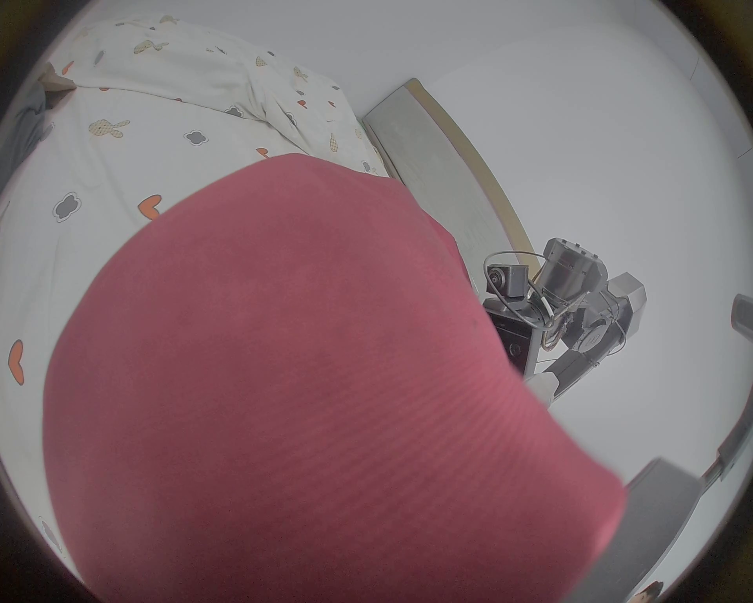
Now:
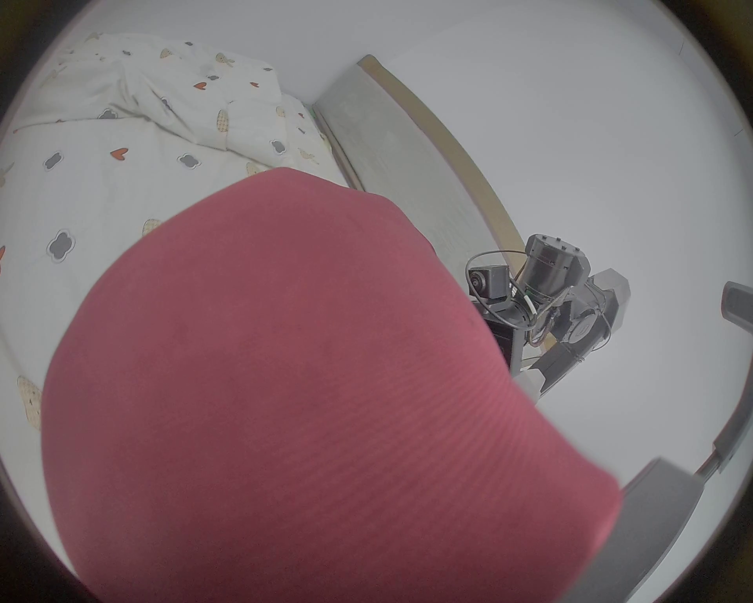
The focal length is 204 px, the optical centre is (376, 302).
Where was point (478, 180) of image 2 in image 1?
[500, 197]
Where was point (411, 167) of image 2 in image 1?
[450, 184]
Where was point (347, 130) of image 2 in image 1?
[395, 145]
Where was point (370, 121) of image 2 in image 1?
[416, 141]
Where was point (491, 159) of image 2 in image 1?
[510, 179]
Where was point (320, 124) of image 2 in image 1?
[369, 136]
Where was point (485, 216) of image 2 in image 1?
[503, 226]
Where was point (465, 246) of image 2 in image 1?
[488, 247]
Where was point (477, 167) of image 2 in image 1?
[500, 186]
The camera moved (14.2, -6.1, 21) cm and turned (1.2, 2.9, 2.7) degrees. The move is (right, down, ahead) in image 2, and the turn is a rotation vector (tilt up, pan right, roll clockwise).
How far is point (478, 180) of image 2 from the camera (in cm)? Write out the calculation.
Match in image 1: (500, 197)
Lens distortion: too large to triangulate
Estimated depth ~ 57.7 cm
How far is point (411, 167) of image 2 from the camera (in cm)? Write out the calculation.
Match in image 1: (450, 184)
Lens distortion: too large to triangulate
Estimated depth ~ 61.6 cm
